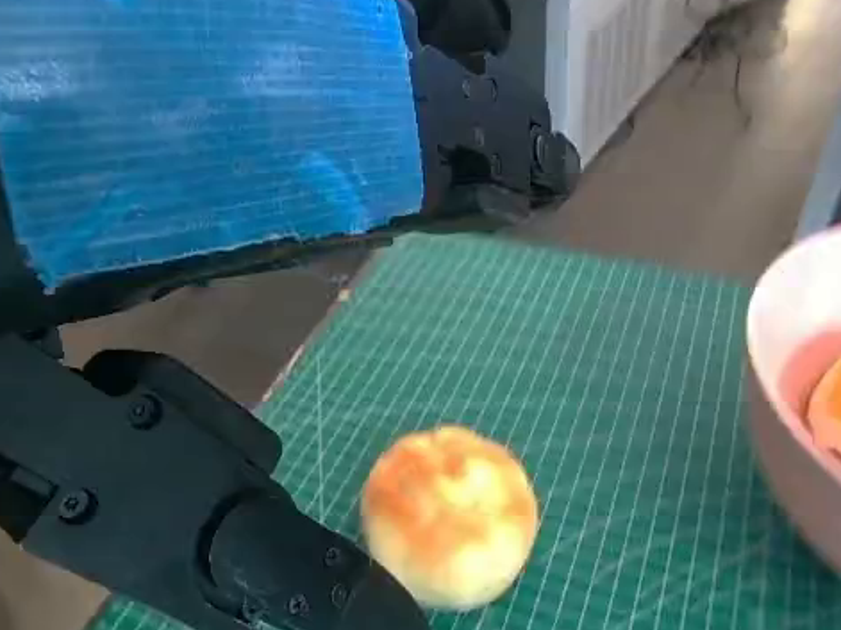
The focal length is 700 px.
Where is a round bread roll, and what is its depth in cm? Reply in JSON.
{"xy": [449, 497], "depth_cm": 28.5}
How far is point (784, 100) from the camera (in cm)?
191.7
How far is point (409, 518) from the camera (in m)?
0.28
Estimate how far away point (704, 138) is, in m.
1.80
